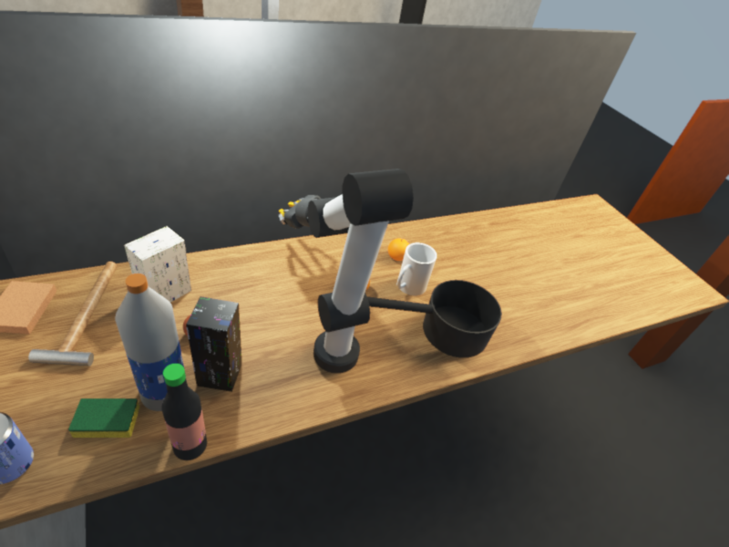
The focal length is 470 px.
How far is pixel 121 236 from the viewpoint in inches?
52.31

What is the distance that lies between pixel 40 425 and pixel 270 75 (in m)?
0.908

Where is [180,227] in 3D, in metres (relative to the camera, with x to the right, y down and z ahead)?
(-0.536, -0.134, 1.383)

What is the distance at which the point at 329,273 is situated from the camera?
1260mm

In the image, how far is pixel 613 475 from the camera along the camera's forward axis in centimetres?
194.1

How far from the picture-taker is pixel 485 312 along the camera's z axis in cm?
118.3

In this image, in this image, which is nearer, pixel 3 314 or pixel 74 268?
pixel 3 314

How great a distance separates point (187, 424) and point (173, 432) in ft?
0.115

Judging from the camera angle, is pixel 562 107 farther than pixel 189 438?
Yes

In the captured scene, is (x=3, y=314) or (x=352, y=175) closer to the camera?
(x=352, y=175)

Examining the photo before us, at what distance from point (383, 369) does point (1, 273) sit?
7.020 ft

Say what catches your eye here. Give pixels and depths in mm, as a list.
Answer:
- box [161,263]: 1024 mm
- sponge [105,417]: 858 mm
- mug [416,271]: 1187 mm
- hammer [77,328]: 994 mm

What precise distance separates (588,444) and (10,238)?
86.42 inches

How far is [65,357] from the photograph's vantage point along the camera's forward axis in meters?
0.940

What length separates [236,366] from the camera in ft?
3.158

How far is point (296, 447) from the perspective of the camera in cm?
183.6

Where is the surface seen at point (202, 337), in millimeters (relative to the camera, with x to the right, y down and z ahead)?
(-292, 116, 854)

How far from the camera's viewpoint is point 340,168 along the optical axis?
146.1 cm
